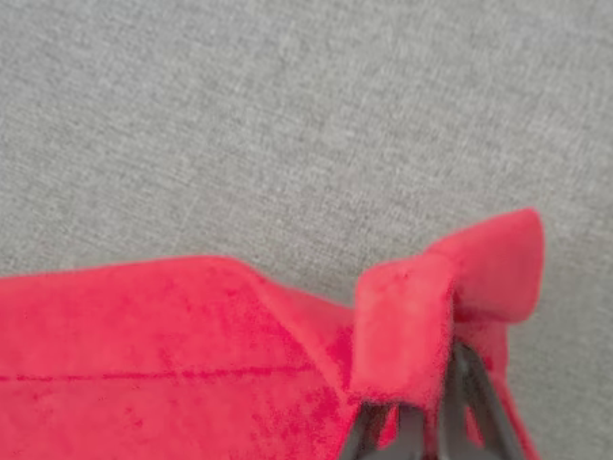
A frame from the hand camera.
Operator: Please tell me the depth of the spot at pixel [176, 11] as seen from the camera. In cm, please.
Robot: 22.8 cm.
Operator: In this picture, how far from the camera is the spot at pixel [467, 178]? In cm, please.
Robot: The spot at pixel [467, 178] sits about 19.4 cm away.
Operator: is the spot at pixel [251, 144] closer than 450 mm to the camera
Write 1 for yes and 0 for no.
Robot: 1
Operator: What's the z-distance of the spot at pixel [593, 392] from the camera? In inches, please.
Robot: Its depth is about 6.7 in.
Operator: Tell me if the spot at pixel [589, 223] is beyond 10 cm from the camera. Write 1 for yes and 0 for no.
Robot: 1
